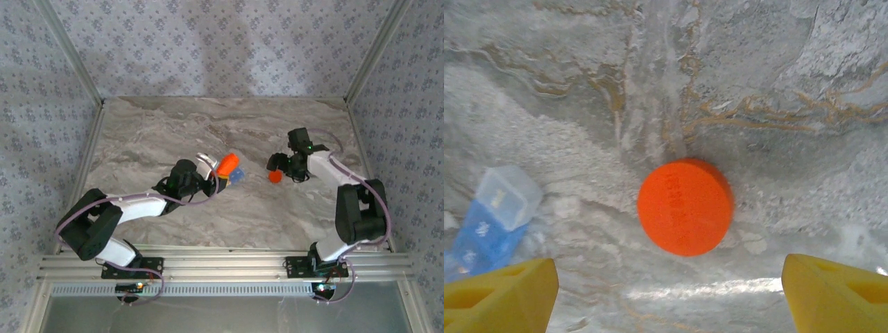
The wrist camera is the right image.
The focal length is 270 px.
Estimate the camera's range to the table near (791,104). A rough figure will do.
132 mm.
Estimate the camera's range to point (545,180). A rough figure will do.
193 mm.
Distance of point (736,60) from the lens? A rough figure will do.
138 mm.
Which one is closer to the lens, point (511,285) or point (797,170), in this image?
Point (511,285).
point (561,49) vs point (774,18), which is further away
Point (561,49).
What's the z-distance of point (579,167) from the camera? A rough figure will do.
181 mm.
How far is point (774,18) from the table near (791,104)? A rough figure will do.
42 mm.
